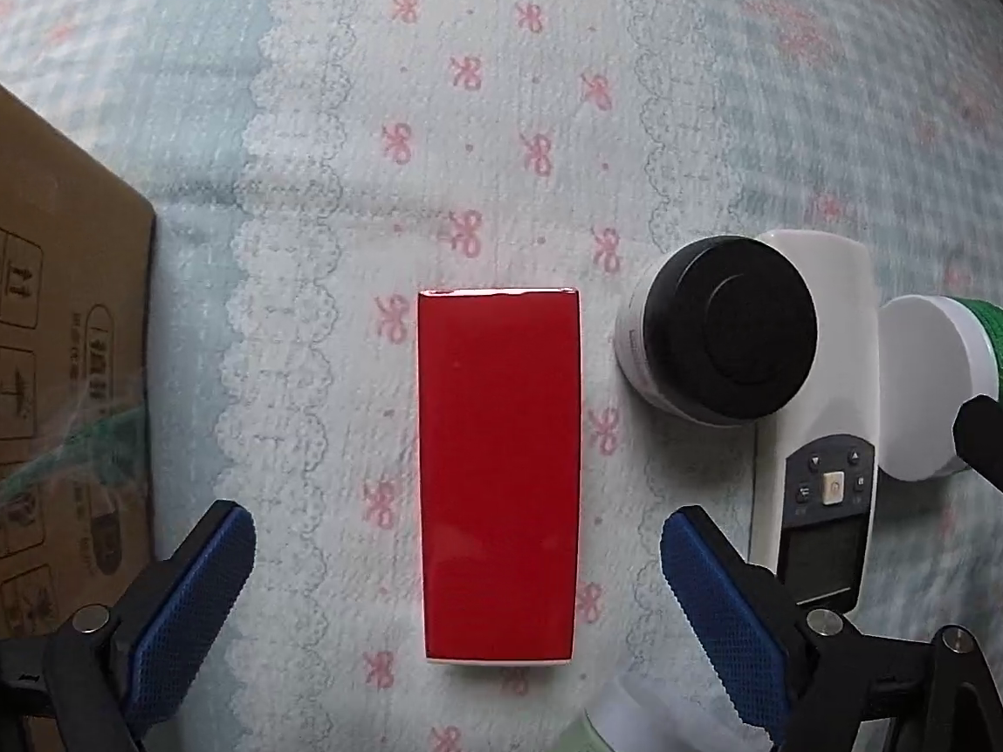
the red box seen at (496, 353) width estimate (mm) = 40
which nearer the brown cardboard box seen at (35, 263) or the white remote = brown cardboard box
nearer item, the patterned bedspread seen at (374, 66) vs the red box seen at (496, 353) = red box
